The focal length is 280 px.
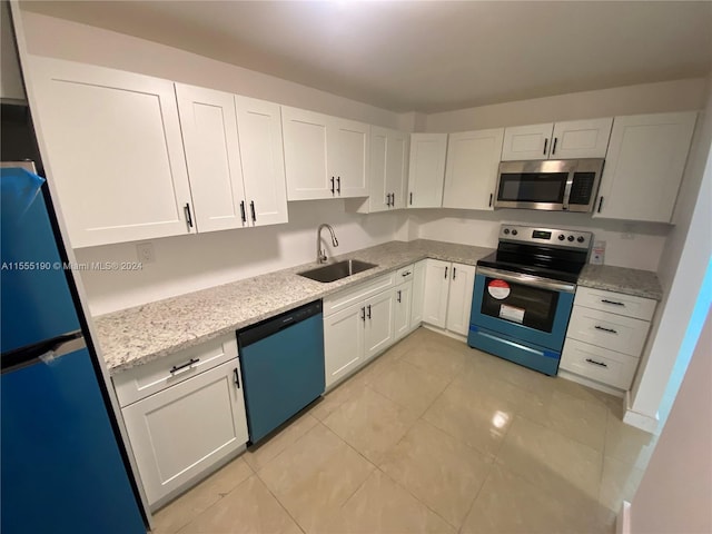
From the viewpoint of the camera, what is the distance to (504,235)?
2.93m

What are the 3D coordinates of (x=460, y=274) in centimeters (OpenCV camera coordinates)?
(105, 7, 287)

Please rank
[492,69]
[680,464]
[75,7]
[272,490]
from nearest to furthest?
[680,464], [75,7], [272,490], [492,69]

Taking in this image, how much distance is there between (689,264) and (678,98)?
1.41m

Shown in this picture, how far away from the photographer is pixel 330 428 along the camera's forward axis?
198 centimetres

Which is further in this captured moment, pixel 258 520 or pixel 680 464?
pixel 258 520

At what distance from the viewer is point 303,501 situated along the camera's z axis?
1.53m

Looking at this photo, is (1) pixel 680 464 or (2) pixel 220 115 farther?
(2) pixel 220 115

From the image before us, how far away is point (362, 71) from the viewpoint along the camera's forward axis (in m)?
2.02

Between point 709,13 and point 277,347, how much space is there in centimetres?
266

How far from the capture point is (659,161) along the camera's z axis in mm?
2033

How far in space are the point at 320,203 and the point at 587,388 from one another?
276 centimetres

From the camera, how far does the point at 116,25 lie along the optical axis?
1389mm

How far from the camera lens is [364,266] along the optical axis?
8.81 ft

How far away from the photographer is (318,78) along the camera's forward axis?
2146mm

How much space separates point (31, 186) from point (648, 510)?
256 centimetres

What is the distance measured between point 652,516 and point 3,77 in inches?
111

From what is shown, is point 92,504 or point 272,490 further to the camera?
point 272,490

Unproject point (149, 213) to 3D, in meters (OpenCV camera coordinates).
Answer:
(-1.03, -0.27, 1.42)

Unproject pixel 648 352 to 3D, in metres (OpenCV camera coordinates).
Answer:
(1.98, 0.58, 1.93)

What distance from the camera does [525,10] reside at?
4.22 ft

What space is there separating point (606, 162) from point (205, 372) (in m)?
3.13

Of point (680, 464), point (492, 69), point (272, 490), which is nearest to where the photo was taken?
point (680, 464)
